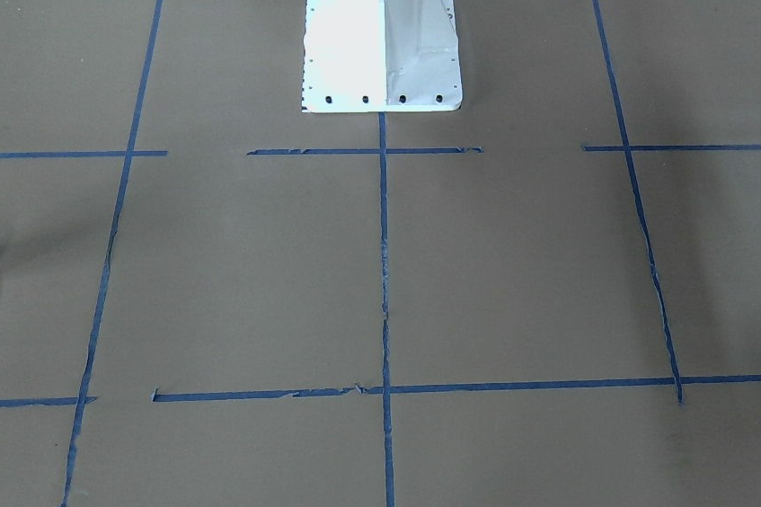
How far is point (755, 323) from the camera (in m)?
0.896
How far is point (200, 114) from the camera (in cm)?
101.1
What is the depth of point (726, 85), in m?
1.081
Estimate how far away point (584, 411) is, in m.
0.837
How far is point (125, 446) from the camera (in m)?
0.784
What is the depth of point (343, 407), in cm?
82.0
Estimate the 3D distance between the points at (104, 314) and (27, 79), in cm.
46.6
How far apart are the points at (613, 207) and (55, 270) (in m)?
0.828
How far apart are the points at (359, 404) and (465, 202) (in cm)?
35.8
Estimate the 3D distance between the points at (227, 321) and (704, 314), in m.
0.679
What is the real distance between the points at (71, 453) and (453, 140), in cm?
70.6
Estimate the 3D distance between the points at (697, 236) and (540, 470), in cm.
44.9
